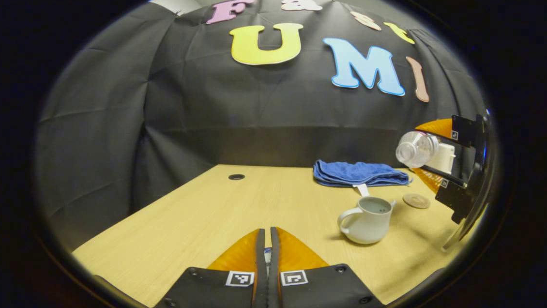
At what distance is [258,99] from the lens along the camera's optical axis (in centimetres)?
58.1

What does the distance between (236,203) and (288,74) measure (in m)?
0.567

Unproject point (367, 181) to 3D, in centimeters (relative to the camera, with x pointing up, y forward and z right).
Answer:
(-9.5, 41.8, 29.7)

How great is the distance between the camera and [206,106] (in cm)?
58.4

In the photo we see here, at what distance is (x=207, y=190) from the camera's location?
0.405 metres

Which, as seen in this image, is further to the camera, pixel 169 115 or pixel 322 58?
pixel 169 115

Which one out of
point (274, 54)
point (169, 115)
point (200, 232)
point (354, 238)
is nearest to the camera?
point (354, 238)

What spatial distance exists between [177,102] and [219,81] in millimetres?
221

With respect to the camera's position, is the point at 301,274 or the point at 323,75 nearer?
the point at 301,274

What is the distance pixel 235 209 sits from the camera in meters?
0.310

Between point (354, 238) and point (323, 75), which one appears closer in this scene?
point (354, 238)

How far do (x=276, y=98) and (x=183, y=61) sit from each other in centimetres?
51.4

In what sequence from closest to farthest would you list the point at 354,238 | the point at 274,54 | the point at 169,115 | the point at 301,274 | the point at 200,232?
the point at 301,274 < the point at 354,238 < the point at 200,232 < the point at 274,54 < the point at 169,115

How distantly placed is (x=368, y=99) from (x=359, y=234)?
2.047ft

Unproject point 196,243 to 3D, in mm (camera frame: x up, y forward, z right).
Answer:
(-158, 182, -119)

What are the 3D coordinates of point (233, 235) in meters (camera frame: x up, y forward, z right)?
(-0.152, 0.219, -0.065)

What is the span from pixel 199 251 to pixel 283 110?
57.3 cm

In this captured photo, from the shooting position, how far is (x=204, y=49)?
518 mm

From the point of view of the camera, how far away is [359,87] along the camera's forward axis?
1.790ft

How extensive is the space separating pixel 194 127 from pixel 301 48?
62.1 centimetres

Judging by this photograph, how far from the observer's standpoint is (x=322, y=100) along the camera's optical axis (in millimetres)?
574

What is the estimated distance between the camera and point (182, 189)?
0.396 meters

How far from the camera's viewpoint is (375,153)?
586 mm
